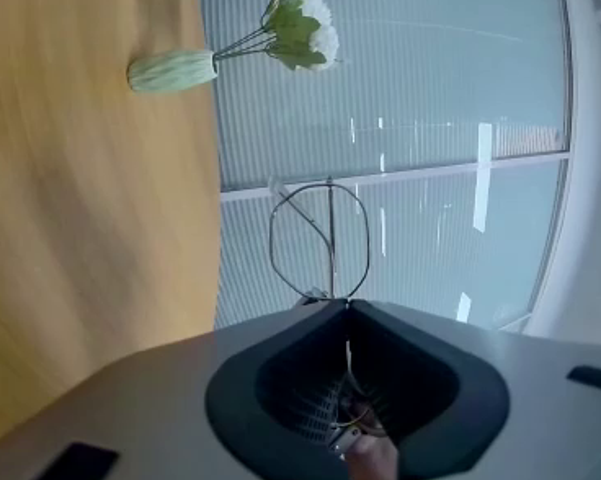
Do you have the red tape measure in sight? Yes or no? No.
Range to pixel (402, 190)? 33.3 inches.
